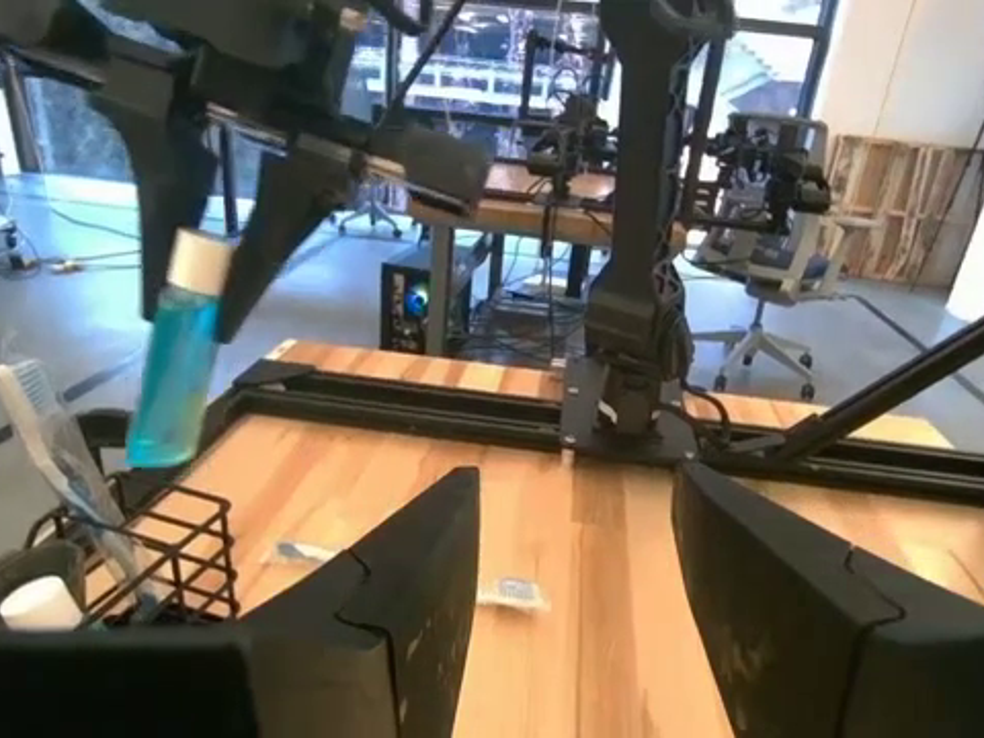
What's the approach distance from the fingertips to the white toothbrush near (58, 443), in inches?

That'd be 6.4 inches.

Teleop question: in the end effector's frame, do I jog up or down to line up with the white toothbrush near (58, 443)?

The gripper should go down.

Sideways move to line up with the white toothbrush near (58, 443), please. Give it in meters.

Maybe 0.214 meters left.

